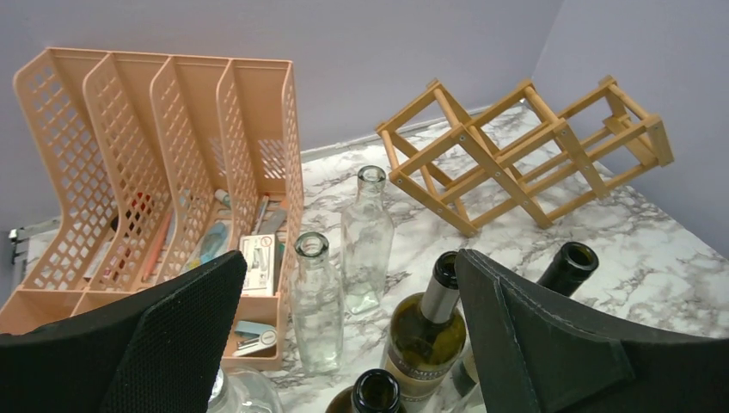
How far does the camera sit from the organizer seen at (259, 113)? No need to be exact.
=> 56 centimeters
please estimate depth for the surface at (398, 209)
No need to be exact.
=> 71 centimeters
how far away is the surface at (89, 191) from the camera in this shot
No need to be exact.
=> 57 centimeters
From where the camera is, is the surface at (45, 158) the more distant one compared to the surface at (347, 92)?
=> no
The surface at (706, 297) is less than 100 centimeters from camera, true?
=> yes
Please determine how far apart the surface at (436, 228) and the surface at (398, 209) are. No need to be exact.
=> 8 centimeters
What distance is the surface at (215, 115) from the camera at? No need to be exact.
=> 56 centimeters
